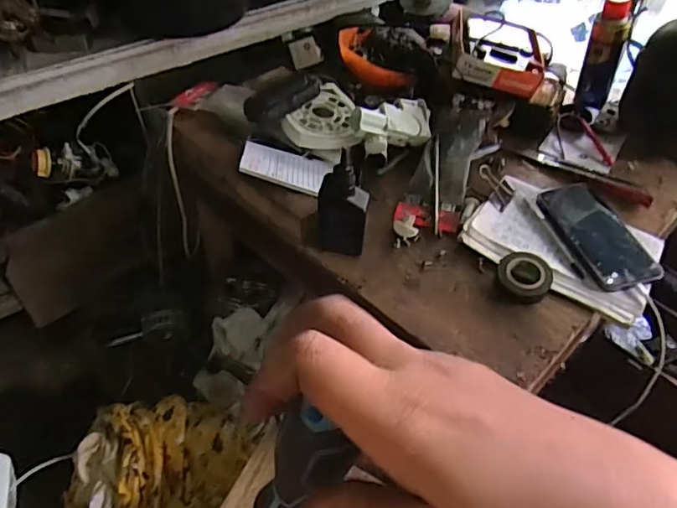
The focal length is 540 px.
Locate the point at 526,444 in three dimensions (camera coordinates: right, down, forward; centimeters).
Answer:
(6.0, 6.1, 17.4)

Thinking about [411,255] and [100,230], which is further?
[100,230]

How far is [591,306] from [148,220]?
0.65 meters

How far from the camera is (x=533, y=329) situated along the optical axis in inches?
23.03

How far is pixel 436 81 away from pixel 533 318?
436mm

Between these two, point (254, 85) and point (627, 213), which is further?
point (254, 85)

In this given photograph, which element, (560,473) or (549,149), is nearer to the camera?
(560,473)

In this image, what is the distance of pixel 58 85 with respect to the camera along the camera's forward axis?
30.03 inches

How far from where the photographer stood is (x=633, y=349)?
81.0cm

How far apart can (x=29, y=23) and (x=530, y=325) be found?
743mm

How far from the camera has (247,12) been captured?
0.84 meters

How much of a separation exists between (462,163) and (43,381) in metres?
0.74

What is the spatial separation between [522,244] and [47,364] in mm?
773

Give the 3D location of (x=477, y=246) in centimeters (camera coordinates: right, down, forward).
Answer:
(16.8, -1.0, 65.9)

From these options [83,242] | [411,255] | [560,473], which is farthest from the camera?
[83,242]

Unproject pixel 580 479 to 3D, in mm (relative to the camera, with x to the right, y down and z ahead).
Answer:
(74, 69, 167)

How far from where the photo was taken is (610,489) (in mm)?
164

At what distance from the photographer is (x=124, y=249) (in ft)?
2.90

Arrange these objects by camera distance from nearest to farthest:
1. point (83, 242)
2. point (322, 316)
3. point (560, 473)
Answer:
point (560, 473), point (322, 316), point (83, 242)

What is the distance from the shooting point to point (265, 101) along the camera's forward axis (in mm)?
723

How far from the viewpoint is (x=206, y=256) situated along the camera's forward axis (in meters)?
1.01

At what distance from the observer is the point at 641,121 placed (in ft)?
2.59

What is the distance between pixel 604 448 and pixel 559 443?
1.5 cm
